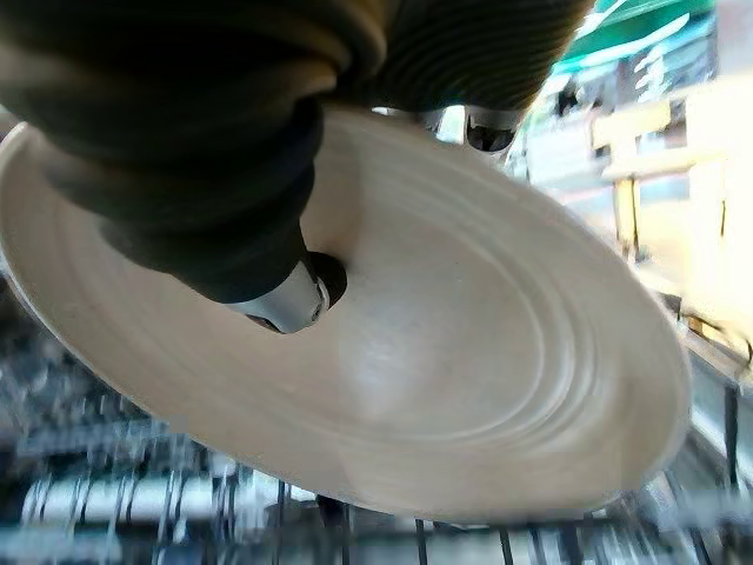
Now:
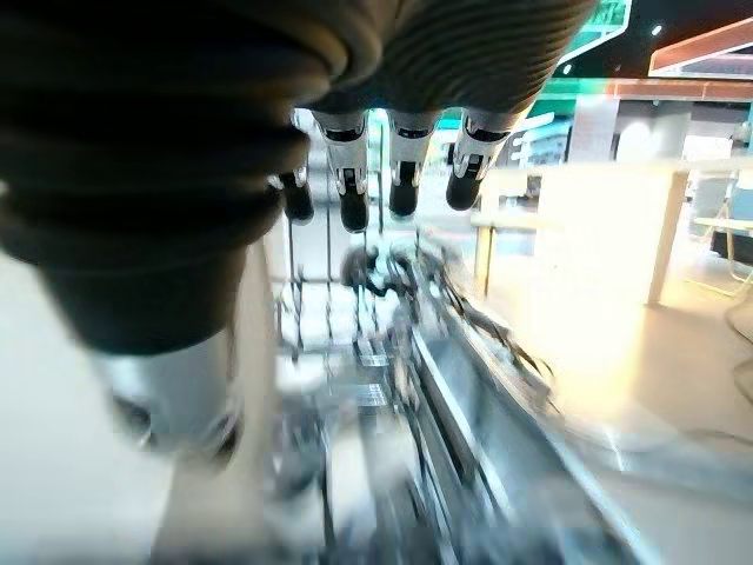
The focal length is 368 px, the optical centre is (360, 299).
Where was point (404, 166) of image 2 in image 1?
moved
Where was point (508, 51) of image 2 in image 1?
on the gripper
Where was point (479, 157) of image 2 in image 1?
moved
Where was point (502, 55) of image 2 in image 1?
on the gripper
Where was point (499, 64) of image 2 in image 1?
on the gripper
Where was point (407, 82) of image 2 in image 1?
on the gripper
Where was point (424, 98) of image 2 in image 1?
on the gripper
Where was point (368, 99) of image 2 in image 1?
on the gripper
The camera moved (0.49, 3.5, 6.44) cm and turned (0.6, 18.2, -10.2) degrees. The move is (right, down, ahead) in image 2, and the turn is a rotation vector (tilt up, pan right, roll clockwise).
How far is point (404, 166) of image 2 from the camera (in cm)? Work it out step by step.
Match in image 1: it moved, so can't triangulate
Depth by eye: about 15.8 cm
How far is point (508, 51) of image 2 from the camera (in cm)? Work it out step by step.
Match in image 1: it moves with the camera, so can't triangulate
Depth by eye: about 6.8 cm
